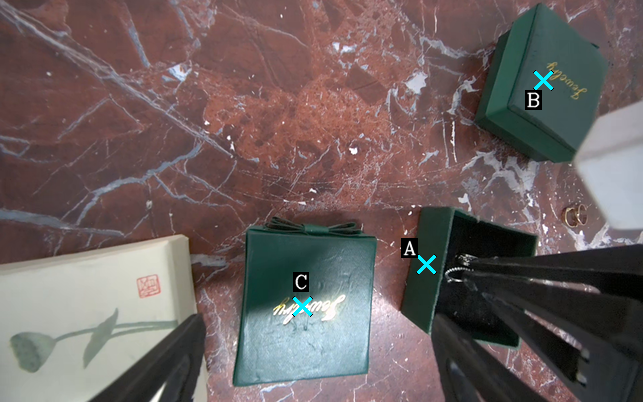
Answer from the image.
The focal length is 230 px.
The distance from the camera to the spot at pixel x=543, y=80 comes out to 0.168 meters.
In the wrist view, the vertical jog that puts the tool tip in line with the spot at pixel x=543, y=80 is 0.087 meters up.
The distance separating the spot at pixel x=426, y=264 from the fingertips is 0.104 meters.
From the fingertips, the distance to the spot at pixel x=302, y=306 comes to 0.045 meters.
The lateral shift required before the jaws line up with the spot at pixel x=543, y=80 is 0.167 meters right.
